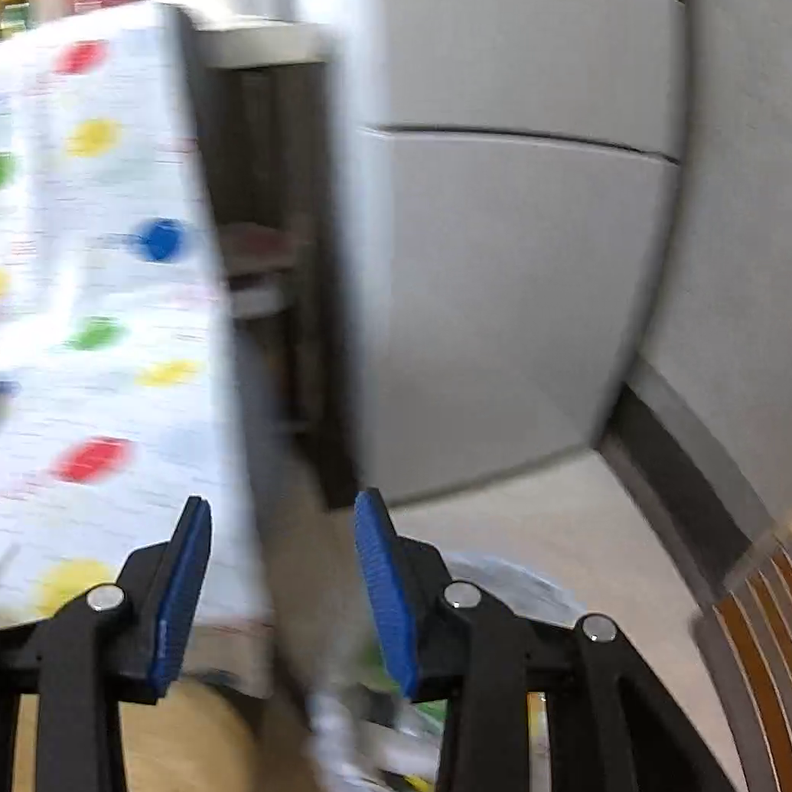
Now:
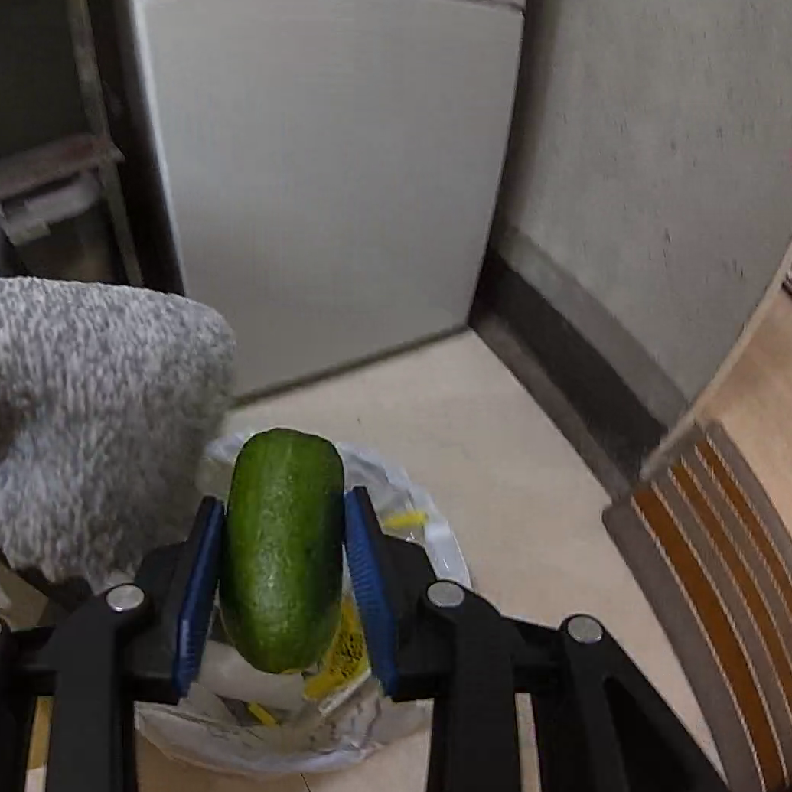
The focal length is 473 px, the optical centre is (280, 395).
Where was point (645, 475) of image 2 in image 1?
[727, 583]
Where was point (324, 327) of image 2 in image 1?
[477, 443]
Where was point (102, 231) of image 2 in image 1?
[281, 330]
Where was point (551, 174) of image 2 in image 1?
[677, 309]
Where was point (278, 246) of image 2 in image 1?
[456, 373]
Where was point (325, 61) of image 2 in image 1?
[519, 213]
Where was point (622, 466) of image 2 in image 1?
[711, 580]
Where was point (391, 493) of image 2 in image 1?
[556, 604]
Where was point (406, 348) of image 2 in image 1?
[538, 463]
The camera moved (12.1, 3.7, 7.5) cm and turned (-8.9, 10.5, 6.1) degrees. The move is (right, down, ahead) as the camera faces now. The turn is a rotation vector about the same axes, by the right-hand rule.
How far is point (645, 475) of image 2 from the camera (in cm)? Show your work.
Match in image 1: (727, 583)
Lens distortion: too large to triangulate
Estimated depth ≈ 60.4 cm
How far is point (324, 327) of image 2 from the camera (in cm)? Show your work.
Match in image 1: (477, 443)
Lens distortion: too large to triangulate
Estimated depth ≈ 71.1 cm
